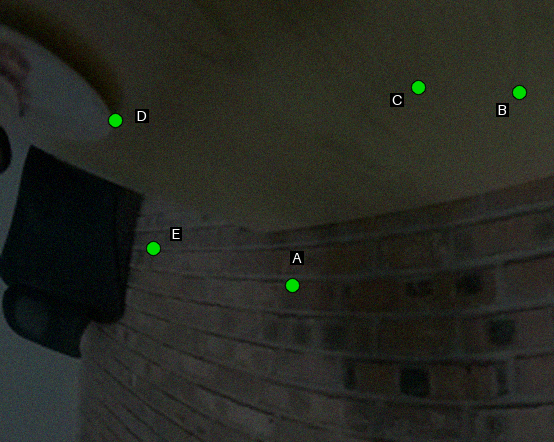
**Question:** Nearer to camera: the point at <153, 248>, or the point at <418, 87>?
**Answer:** the point at <418, 87>

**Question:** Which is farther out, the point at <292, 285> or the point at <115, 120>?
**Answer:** the point at <292, 285>

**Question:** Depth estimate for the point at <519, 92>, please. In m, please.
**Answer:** 0.160 metres

